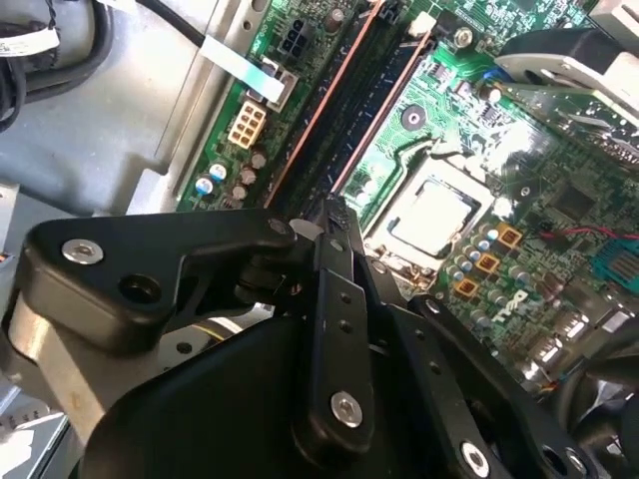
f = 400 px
Not the pixel distance, the real one: how far is pixel x=209, y=419 from pixel x=54, y=49?
0.181 metres
Is pixel x=45, y=161 in excess of 0.27 metres from the lens?
No
camera to pixel x=43, y=90 distance pls
0.177 metres
Is distance camera to pixel x=236, y=74 smaller than 0.4 metres?
Yes
Depth estimate for pixel x=209, y=419, please.
0.058 metres
If you measured straight from pixel x=45, y=161 to pixel x=528, y=126 with a ruler, what would you get?
0.244 metres
